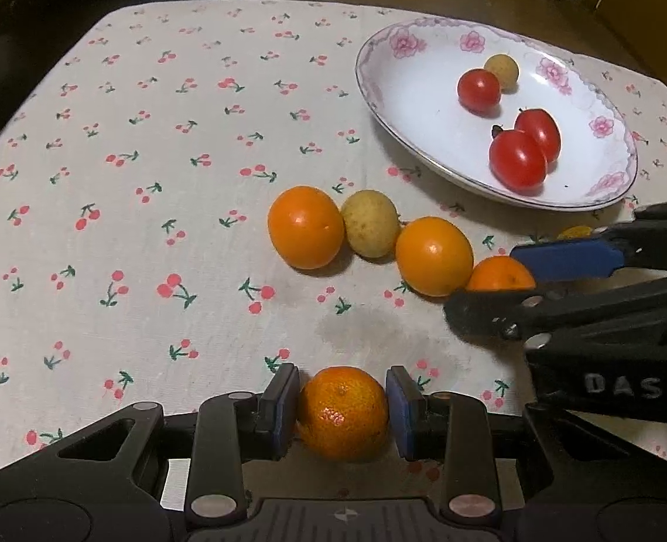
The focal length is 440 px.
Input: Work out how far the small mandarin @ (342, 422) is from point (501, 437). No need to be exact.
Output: about 0.06 meters
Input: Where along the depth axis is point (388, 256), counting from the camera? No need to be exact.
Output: about 0.21 meters
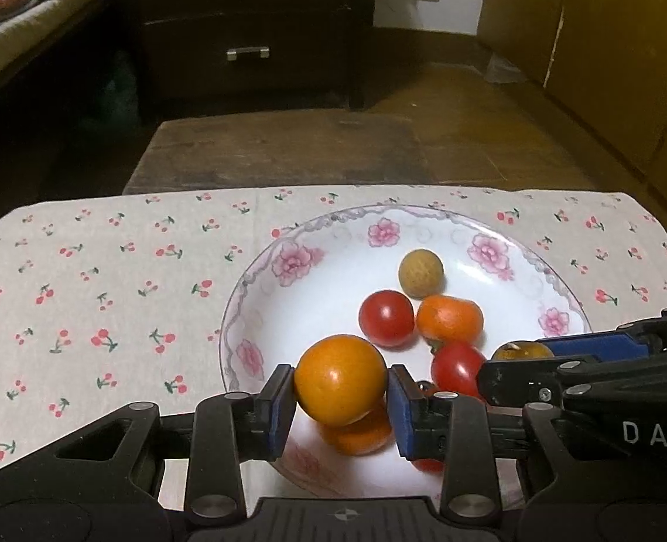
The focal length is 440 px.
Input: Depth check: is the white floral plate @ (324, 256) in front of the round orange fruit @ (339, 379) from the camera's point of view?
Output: no
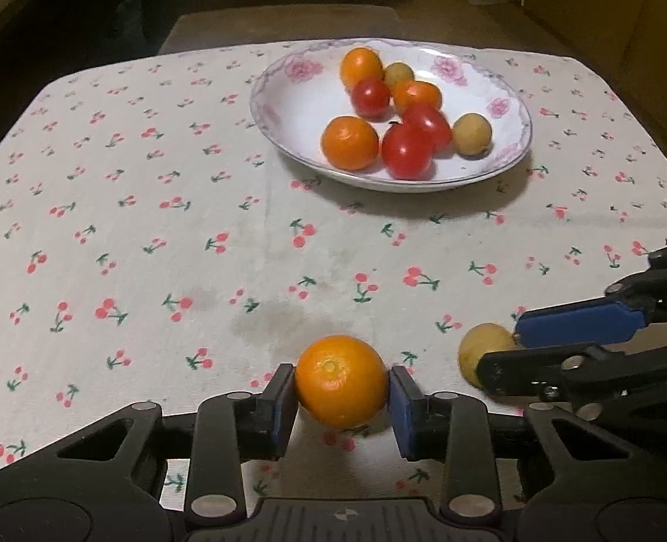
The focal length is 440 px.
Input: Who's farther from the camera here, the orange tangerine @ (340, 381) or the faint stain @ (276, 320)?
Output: the faint stain
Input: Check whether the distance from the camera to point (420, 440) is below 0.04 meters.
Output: no
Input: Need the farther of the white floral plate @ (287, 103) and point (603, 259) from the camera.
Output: the white floral plate @ (287, 103)
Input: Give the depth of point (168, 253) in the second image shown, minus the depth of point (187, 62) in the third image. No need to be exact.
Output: -0.08 meters
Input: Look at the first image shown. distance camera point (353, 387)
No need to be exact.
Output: about 0.14 meters
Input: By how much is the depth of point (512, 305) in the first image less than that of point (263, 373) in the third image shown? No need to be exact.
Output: 0.04 meters
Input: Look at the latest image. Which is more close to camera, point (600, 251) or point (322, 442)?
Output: point (322, 442)
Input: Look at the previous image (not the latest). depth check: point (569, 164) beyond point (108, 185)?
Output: yes
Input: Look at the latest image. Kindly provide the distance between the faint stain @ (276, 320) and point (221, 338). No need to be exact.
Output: about 0.03 meters
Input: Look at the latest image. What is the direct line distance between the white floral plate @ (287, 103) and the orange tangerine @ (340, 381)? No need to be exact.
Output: about 0.22 meters
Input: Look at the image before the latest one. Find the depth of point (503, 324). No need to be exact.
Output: about 0.23 meters
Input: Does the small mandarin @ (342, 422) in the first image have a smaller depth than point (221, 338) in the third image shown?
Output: yes
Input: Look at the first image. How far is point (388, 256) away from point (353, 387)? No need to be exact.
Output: about 0.08 meters
